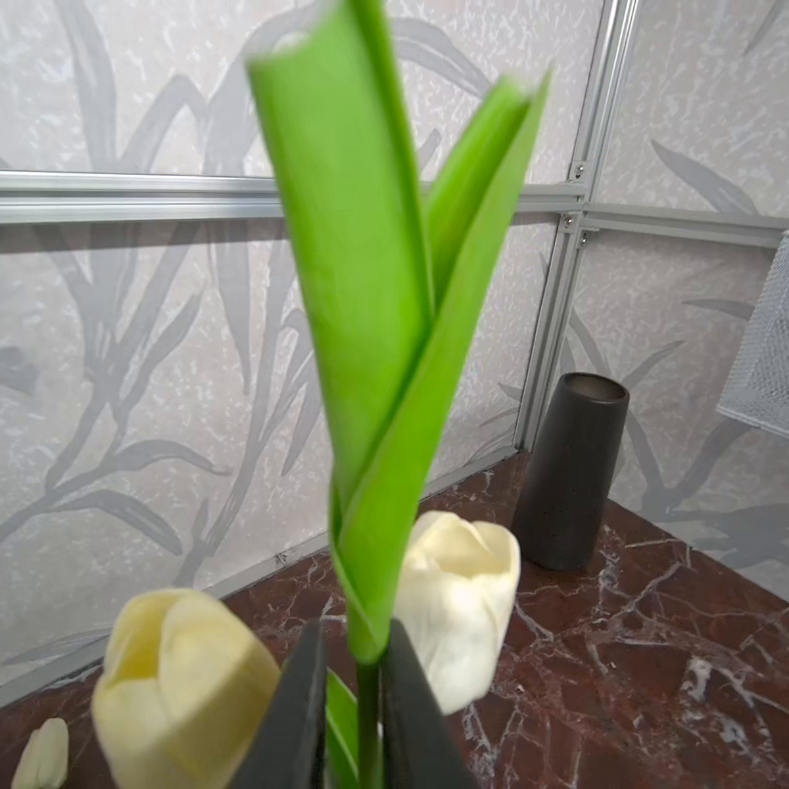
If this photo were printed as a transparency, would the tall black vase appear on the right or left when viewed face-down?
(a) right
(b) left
(b)

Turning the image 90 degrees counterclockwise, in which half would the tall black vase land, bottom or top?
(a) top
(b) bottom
(a)

